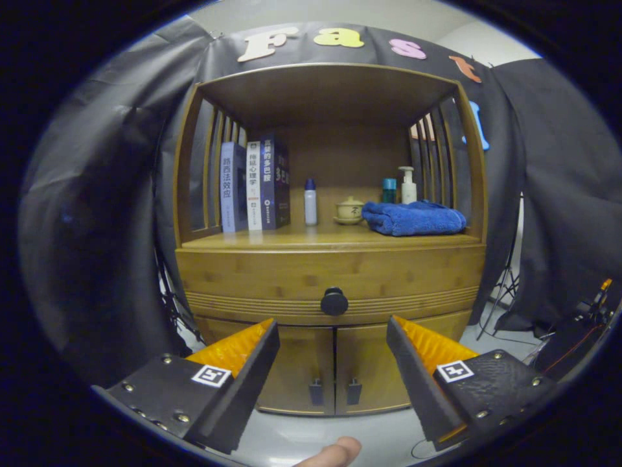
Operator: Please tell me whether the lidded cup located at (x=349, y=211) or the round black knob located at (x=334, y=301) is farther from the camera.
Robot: The lidded cup
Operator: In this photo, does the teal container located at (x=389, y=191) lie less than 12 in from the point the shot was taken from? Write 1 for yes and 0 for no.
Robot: 0
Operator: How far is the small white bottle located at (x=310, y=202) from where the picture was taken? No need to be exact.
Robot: 22 in
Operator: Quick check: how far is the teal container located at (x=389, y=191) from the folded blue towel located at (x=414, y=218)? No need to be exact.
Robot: 10 in
